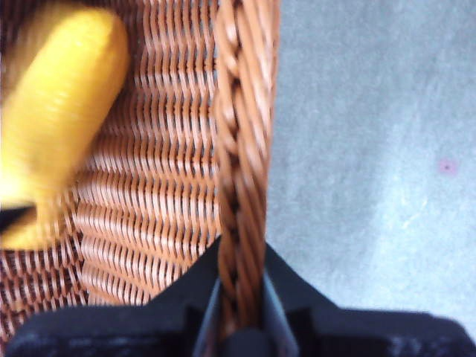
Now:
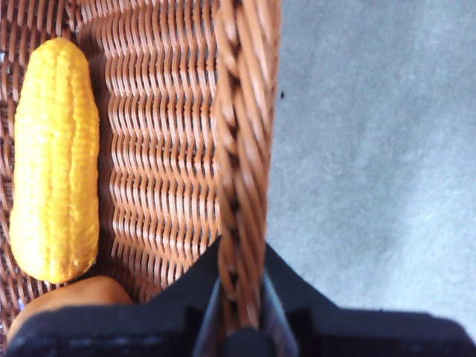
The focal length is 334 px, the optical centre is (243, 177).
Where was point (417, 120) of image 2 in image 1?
[330, 148]
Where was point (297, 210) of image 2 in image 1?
hidden
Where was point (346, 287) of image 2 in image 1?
hidden
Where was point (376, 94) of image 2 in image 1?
[290, 131]
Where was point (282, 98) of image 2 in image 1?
hidden
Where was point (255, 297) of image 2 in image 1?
on the gripper
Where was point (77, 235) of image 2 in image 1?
hidden
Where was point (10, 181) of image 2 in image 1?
out of view
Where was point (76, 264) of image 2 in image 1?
hidden
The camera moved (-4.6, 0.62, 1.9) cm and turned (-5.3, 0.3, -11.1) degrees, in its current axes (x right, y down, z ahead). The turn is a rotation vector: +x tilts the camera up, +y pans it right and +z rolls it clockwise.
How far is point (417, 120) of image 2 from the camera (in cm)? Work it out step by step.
In image 1: (330, 148)
Lens distortion: small
Without the rotation = (330, 148) rotated by (5.3, -0.3, 11.1) degrees = (336, 134)
Disparity in x = 336 − 417 = -81 px
Pixels from centre = 336 − 243 = 93 px
Depth = (focal length × move right − pixels from centre × move ahead) / disparity = (334 × (-4.6) − 93 × 1.9) / (-81) = (-1536.4 − 176.7) / (-81) = -1713.1 / (-81) = 21.1 cm
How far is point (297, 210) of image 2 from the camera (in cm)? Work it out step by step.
In image 1: hidden, so can't triangulate
Depth by eye ≈ 24.6 cm
